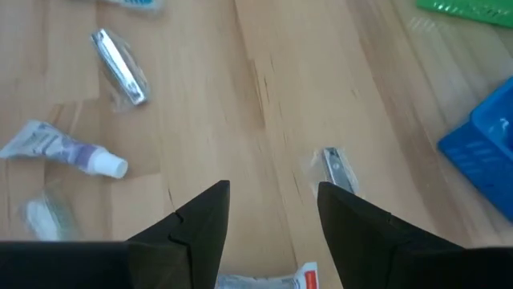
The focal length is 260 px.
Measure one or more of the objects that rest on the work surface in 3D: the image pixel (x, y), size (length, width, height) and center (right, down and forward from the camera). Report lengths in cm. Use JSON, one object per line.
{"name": "clear plastic packet", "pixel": [127, 87], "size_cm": [7.7, 3.4, 1.5], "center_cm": [-12.1, -6.6, 22.9]}

